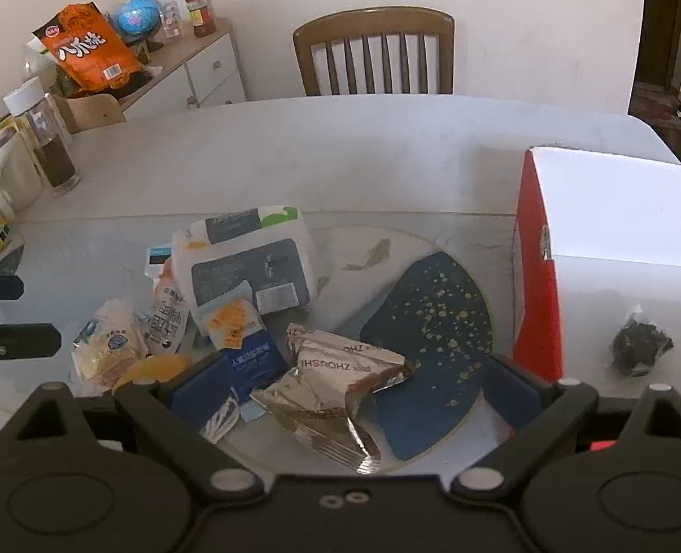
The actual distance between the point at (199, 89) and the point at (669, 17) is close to 2.991 meters.
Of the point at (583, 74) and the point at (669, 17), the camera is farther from the point at (669, 17).
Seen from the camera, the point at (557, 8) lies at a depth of 0.908 meters.
